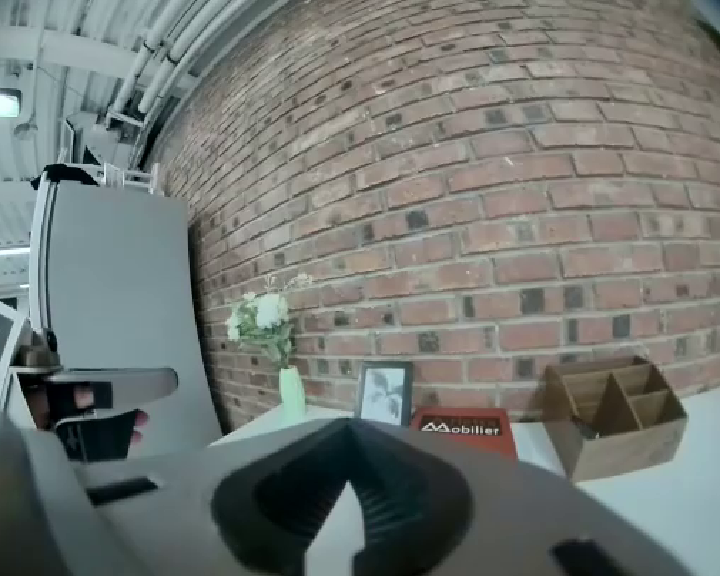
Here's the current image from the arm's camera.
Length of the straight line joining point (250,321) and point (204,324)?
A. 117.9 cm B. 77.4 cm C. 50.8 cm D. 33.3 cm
C.

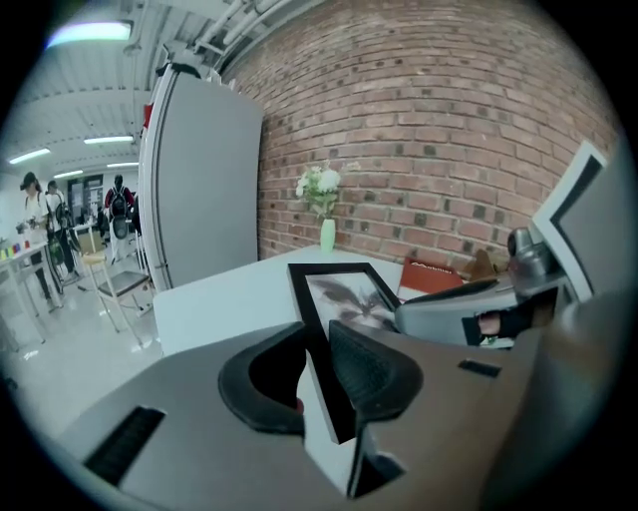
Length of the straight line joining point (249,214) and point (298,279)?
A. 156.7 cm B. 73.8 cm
B.

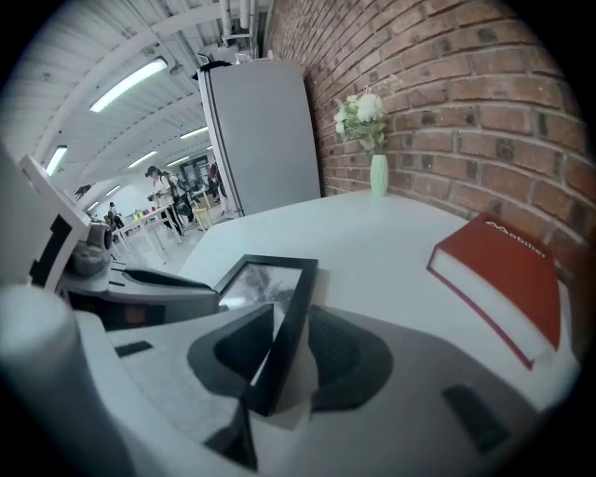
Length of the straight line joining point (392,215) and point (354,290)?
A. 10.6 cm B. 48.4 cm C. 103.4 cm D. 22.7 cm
D.

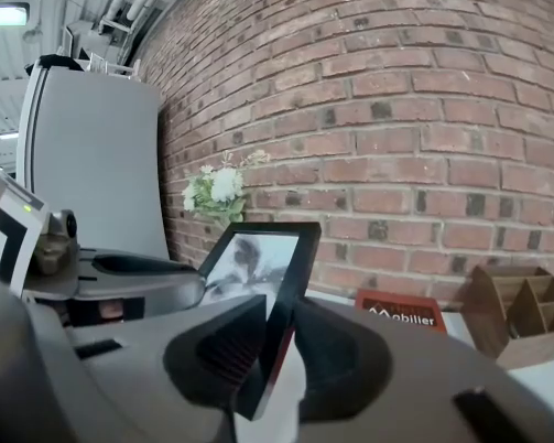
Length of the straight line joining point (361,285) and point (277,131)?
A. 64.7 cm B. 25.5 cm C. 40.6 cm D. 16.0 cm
C.

